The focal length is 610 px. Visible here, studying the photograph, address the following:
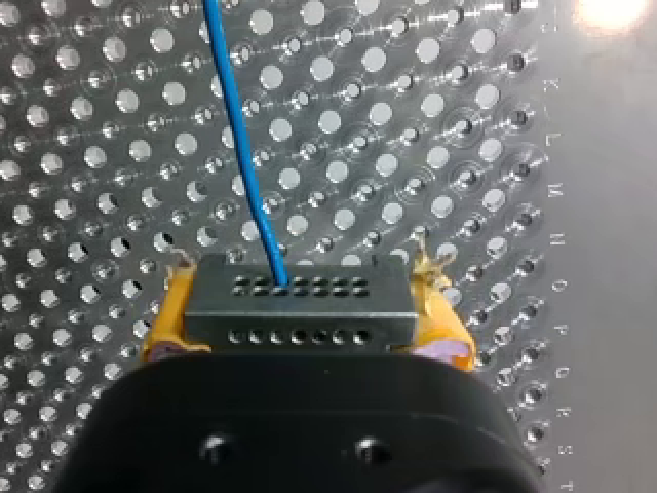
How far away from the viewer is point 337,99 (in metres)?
0.241

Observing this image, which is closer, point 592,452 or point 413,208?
point 413,208

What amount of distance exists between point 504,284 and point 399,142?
74 mm

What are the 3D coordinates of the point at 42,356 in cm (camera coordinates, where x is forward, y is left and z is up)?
(28.9, 13.7, -5.3)

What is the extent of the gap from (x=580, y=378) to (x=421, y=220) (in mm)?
99

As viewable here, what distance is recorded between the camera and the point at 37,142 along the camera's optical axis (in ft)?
0.838

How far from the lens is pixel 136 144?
25.2 cm

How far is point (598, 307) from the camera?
0.852 feet

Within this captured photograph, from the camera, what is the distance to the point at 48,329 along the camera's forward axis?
0.284 meters

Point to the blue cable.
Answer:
(245, 153)

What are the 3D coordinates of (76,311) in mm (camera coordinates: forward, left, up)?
(281, 117, -30)

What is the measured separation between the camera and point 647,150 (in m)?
0.238

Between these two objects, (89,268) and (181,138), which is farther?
(89,268)

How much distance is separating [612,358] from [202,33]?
0.214 meters

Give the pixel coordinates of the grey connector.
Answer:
(296,300)

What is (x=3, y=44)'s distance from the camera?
244mm

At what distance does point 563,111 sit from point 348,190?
0.086 m

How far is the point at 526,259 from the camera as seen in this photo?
0.838ft

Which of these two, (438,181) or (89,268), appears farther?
(89,268)
